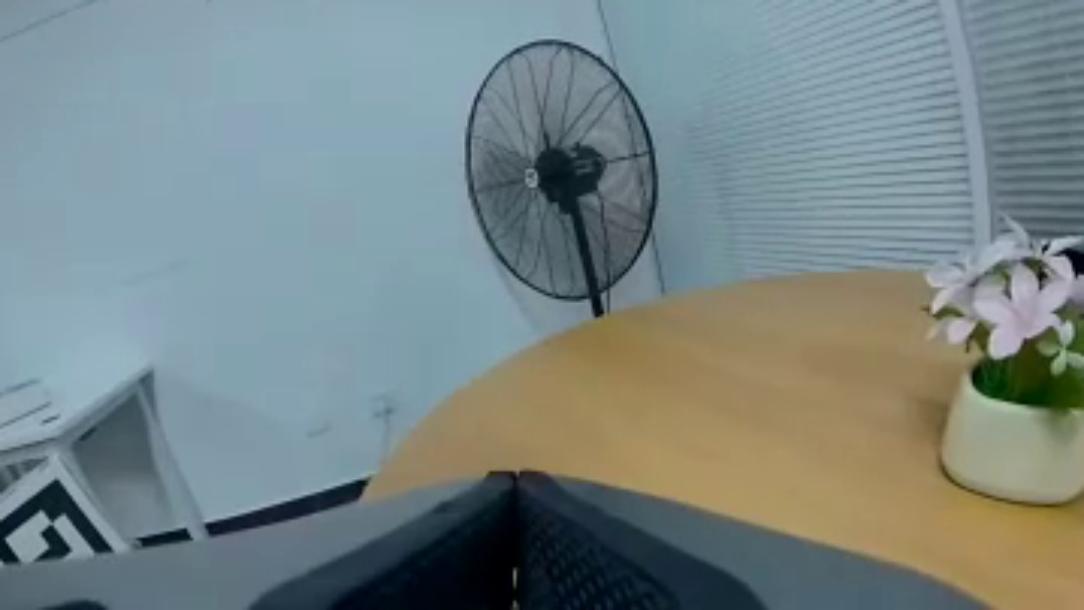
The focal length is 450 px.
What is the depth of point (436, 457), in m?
0.510
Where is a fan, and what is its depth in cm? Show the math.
Pixel: (557, 137)
Edge pixels: (561, 43), (561, 297)
Size in the image = 297 - 43 = 254 px
Real size ≈ 80.9 cm
Distance = focal length · real size / size in the image = 450 · 80.9 / 254 = 143.3 cm
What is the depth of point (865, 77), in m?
0.751
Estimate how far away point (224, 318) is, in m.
1.507
